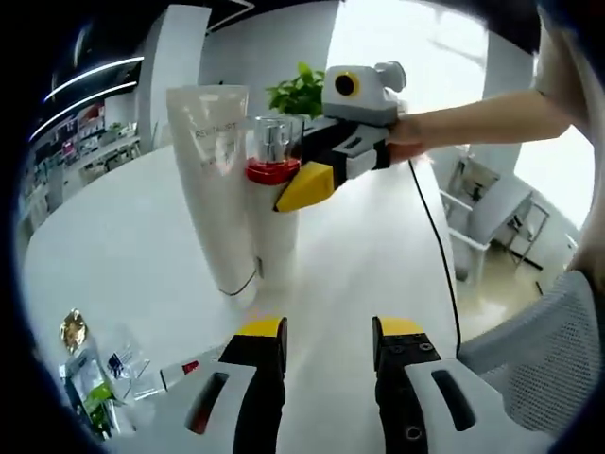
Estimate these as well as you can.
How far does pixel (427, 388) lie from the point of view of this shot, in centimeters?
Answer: 4.3 centimetres.
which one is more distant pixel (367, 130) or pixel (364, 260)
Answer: Pixel (364, 260).
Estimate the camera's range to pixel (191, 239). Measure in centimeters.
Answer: 24.0 centimetres.
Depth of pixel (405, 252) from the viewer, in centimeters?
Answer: 28.6 centimetres.
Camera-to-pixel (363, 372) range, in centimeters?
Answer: 14.1 centimetres.
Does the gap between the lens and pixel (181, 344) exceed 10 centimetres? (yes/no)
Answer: Yes.
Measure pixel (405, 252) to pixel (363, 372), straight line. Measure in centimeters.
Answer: 19.3 centimetres.
